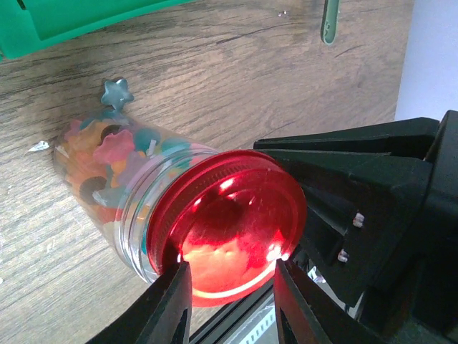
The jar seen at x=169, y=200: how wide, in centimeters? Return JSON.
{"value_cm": 6.3}
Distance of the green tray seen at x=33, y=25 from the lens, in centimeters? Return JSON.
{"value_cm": 11.9}
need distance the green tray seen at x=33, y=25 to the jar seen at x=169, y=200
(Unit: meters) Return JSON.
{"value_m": 0.100}
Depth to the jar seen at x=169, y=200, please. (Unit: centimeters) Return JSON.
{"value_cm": 9.2}
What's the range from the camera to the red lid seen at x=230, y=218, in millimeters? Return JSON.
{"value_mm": 99}
